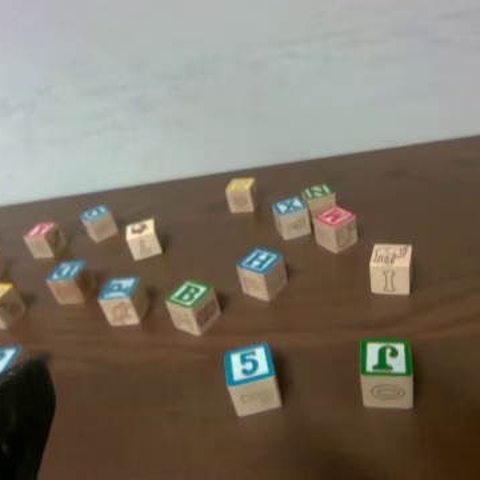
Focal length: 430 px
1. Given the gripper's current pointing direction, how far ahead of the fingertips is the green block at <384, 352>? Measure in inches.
5.5 in.
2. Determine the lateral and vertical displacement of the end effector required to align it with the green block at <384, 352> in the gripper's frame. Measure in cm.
Right 7.3 cm, down 10.2 cm.
